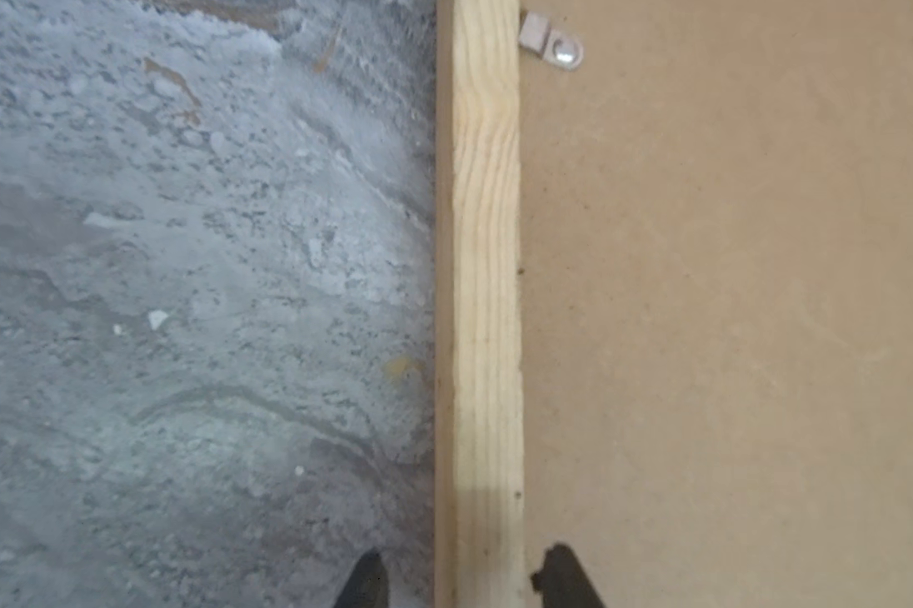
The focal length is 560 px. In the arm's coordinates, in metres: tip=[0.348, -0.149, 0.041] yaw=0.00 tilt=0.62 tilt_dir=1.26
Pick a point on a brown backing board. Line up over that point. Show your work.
Brown backing board: at (900, 174)
Going straight down, the gripper lands at: (451, 569)
Offset right in the picture ≈ 0.120 m
Offset up in the picture ≈ 0.077 m
Picture right, in the arm's axes = (cos(yaw), sin(yaw)) = (cos(0.00), sin(0.00)) = (1.000, 0.000)
Picture up, in the arm's axes = (-sin(yaw), cos(yaw)) = (0.000, 1.000)
Move = offset right * picture right + offset up * picture up = 0.120 * (1.000, 0.000) + 0.077 * (0.000, 1.000) = (0.120, 0.077) m
Goal = tip + move = (0.348, -0.149) + (0.120, 0.077) = (0.468, -0.072) m
Length of the move = sqrt(0.120^2 + 0.077^2) = 0.143 m
Lined up already (within 0.02 m)? 0.143 >= 0.02, so no
